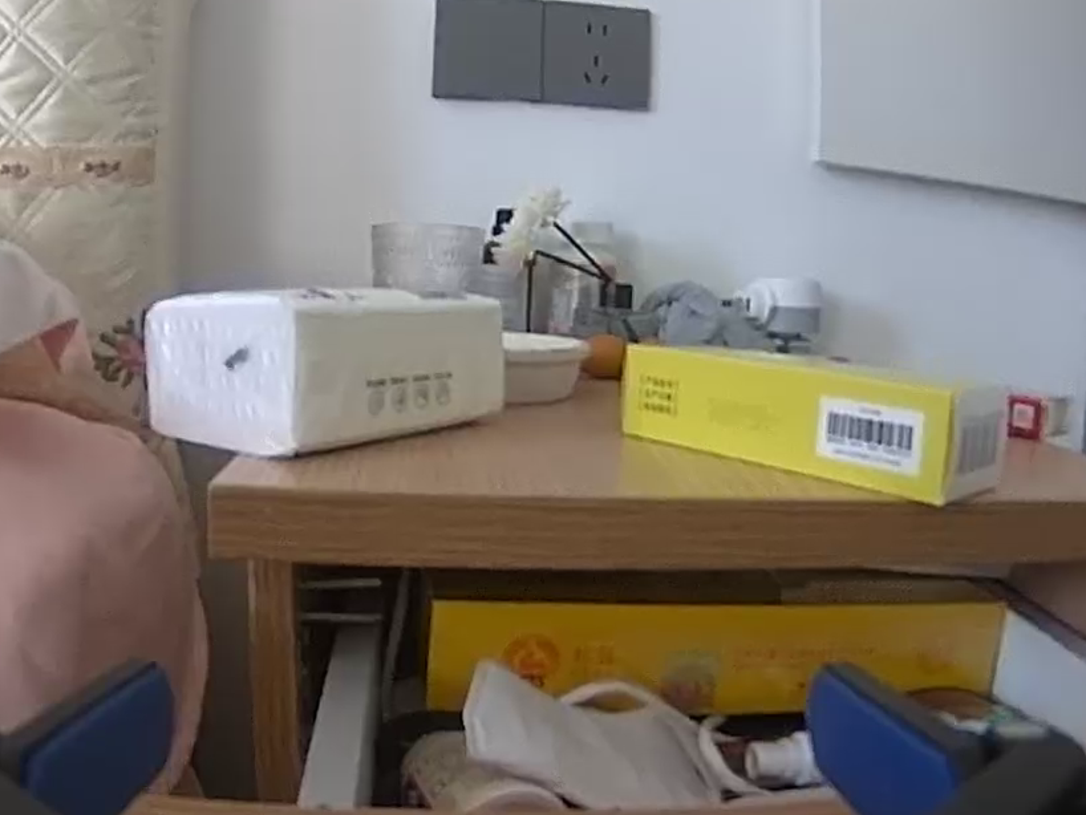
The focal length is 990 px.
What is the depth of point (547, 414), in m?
0.475
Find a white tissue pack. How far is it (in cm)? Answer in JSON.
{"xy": [306, 368], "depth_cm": 34.2}
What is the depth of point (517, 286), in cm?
70.3
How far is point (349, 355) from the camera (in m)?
0.361
